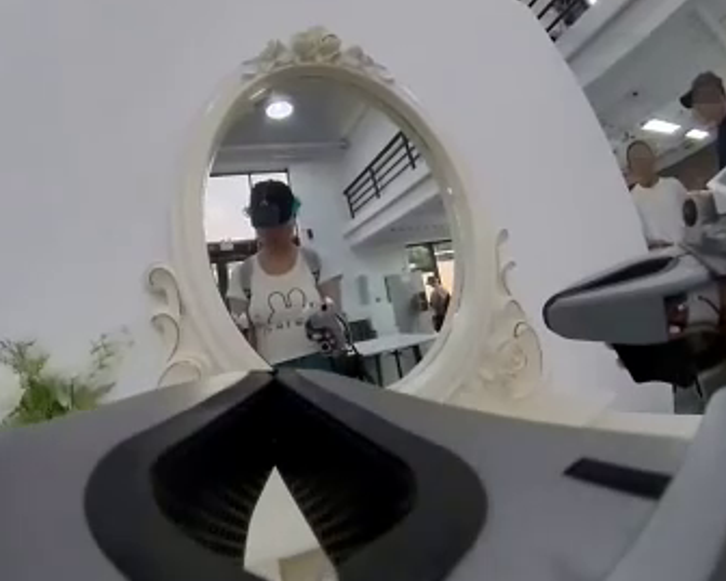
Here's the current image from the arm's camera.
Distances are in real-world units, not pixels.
the point at (126, 247) ↔ the point at (35, 65) distance: 45.0 cm
dist the point at (482, 264) to the point at (158, 262): 53.5 cm
the point at (158, 262) z distance from camera: 39.4 cm
viewer distance to the point at (193, 353): 40.0 cm
the point at (126, 247) range from camera: 38.1 cm
